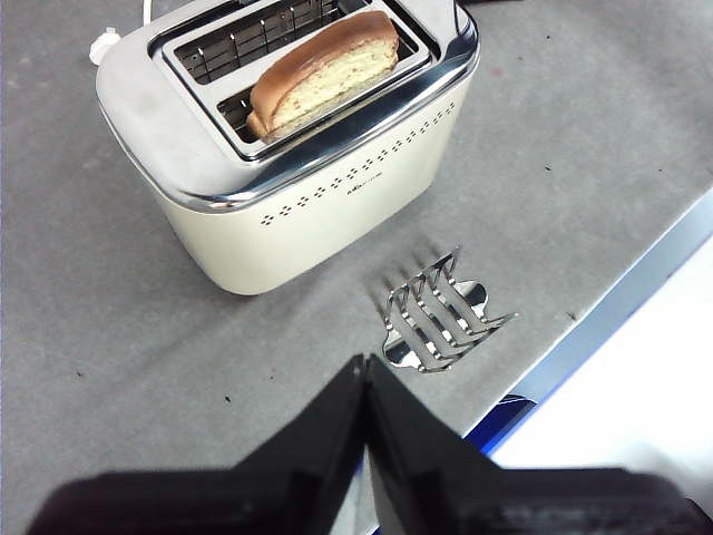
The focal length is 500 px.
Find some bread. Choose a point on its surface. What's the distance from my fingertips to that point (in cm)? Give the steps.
Where the fingertips would meet: at (364, 370), depth ≈ 13.3 cm
Bread: at (352, 52), depth ≈ 30.5 cm
Forward = object depth − fingertip depth = 30.5 − 13.3 = 17.2 cm
Right of the fingertips ≈ -0.7 cm
Down from the fingertips ≈ -15.6 cm
Straight-line distance = √(forward² + right² + down²) = √(17.2² + (-0.7)² + (-15.6)²) = 23.2 cm
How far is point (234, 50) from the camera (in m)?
0.360
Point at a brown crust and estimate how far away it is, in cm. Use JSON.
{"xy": [360, 28], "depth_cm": 30.3}
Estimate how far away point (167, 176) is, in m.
0.295
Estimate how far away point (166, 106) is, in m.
0.311
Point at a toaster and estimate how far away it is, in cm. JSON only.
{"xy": [263, 208], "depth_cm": 31.0}
